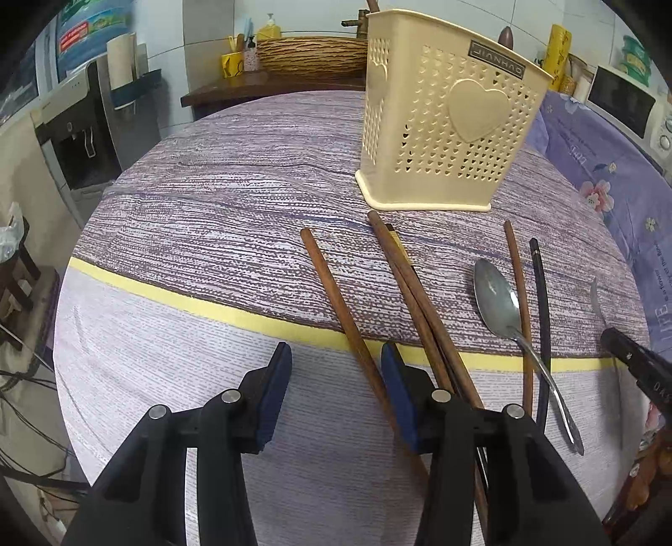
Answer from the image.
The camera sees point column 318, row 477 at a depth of 9.2 cm.
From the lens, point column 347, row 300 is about 14.9 cm away.
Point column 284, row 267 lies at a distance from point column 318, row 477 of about 12.1 cm.
